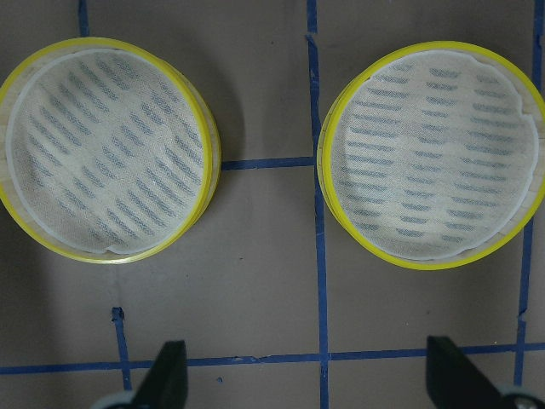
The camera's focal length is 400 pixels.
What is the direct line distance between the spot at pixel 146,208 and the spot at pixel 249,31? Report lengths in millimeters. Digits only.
218
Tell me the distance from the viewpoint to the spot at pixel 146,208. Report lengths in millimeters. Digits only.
426
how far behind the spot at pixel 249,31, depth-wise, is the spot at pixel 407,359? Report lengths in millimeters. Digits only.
63
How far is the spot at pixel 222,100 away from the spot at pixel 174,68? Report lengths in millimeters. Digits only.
60
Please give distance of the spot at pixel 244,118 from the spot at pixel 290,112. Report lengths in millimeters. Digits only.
51
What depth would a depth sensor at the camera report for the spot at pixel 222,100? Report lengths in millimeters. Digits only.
431
